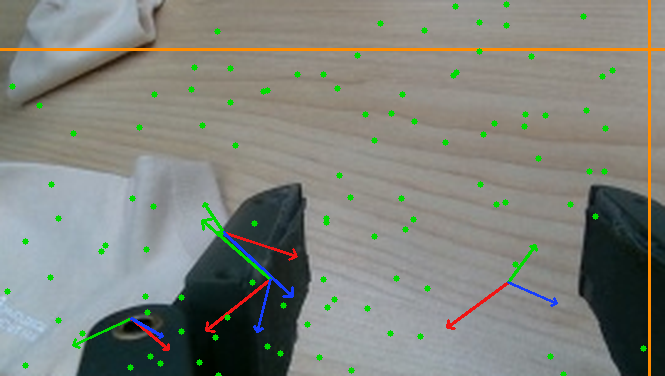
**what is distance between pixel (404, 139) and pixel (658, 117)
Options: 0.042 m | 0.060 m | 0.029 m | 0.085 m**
0.085 m

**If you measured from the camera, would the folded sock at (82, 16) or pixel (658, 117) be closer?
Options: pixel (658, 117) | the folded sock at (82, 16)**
pixel (658, 117)

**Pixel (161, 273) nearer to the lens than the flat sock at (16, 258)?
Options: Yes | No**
Yes

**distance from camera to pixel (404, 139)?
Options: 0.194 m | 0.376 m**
0.194 m

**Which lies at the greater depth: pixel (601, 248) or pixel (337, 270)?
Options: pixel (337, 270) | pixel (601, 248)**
pixel (337, 270)

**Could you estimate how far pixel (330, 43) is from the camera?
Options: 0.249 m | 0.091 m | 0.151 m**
0.249 m

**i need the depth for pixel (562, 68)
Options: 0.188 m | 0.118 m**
0.188 m

